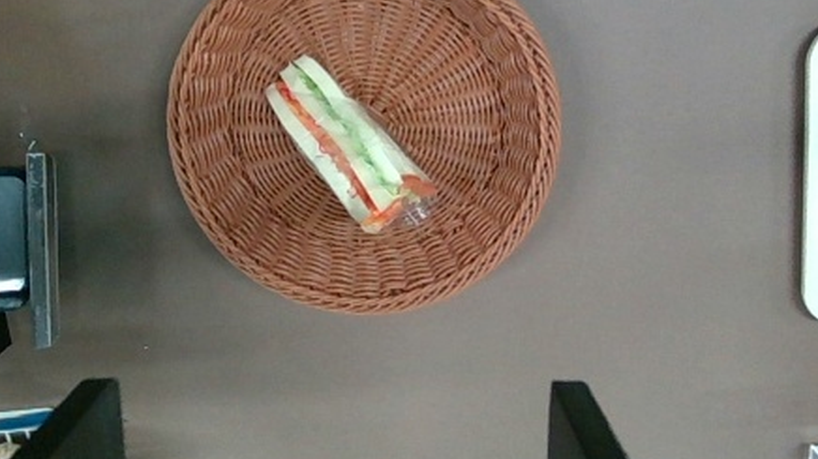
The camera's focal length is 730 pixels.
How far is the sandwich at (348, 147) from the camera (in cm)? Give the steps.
Real size ~ 5.4 cm
Edge pixels: (319, 175), (375, 123)
Size in the image = sqrt((375 - 319)**2 + (175 - 123)**2) = 76 px
Distance from the camera = focal length * real size / size in the image = 730 * 5.4 / 76 = 51.9 cm
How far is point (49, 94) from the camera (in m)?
0.595
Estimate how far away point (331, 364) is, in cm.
65.9
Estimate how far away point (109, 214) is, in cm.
62.3
